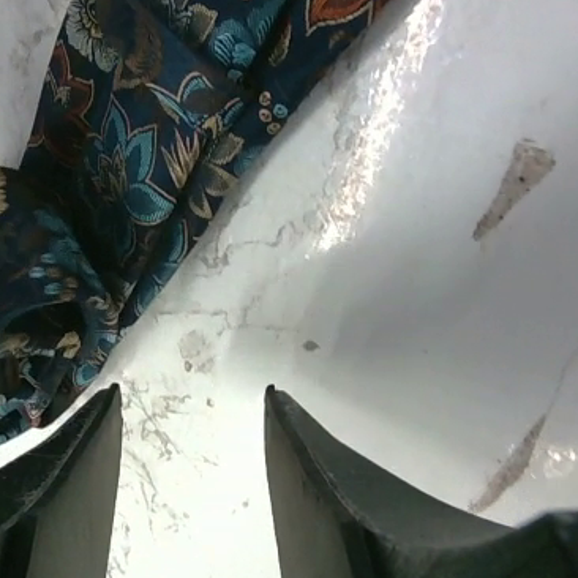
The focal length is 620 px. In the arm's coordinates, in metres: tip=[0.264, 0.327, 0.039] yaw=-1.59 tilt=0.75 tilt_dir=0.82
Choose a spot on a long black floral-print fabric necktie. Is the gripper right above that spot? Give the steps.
Long black floral-print fabric necktie: at (193, 41)
Where the gripper would land: (248, 363)
Error right in the image ~ -0.004 m
Error up in the image ~ 0.080 m
Image right, in the arm's axes = (cos(yaw), sin(yaw)) = (cos(-1.59), sin(-1.59)) = (-0.019, -1.000)
Image up, in the arm's axes = (-sin(yaw), cos(yaw)) = (1.000, -0.019)
Move = error right * image right + error up * image up = -0.004 * (-0.019, -1.000) + 0.080 * (1.000, -0.019) = (0.080, 0.002) m
Goal = tip + move = (0.264, 0.327) + (0.080, 0.002) = (0.344, 0.329) m
Length of the move = sqrt(0.080**2 + 0.002**2) = 0.080 m
Lined up (within 0.02 m)? 0.080 >= 0.02, so no
